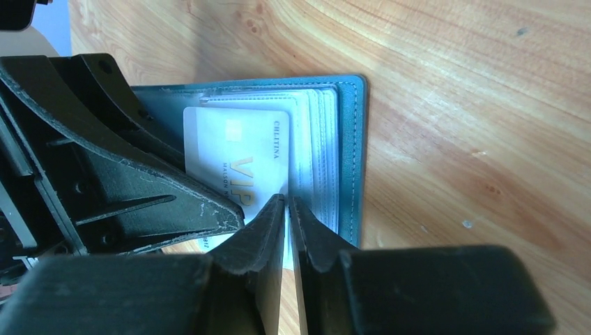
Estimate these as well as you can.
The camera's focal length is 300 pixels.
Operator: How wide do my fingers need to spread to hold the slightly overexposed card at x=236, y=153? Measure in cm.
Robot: That'd be about 5.3 cm.
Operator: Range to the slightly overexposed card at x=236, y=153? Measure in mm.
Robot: Roughly 146 mm from the viewpoint.
